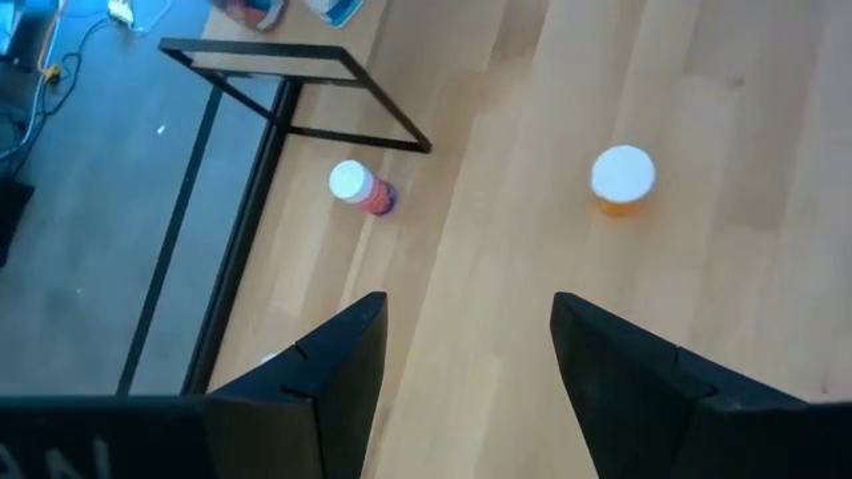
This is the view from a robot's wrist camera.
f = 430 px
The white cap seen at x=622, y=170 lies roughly 27.9 cm from the fingertips.
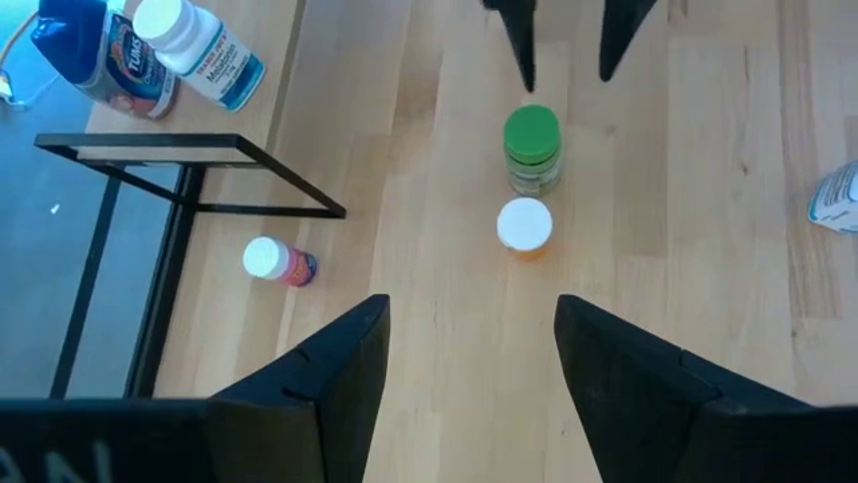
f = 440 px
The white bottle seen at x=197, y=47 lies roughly 29.9 cm from the fingertips.
